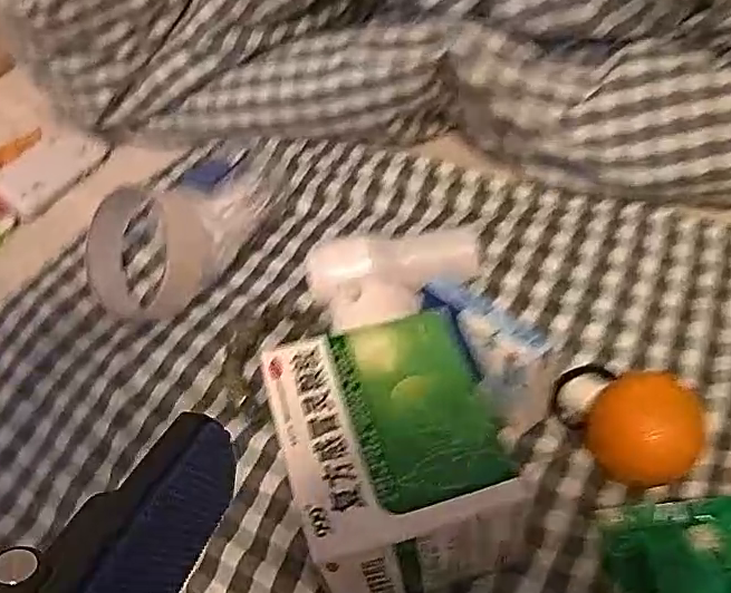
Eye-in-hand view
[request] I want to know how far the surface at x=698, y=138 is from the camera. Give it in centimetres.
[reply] 39.0 centimetres
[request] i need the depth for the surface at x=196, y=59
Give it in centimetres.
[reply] 52.6 centimetres
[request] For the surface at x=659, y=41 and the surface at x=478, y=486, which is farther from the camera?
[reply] The surface at x=659, y=41
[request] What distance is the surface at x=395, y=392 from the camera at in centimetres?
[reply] 25.5 centimetres
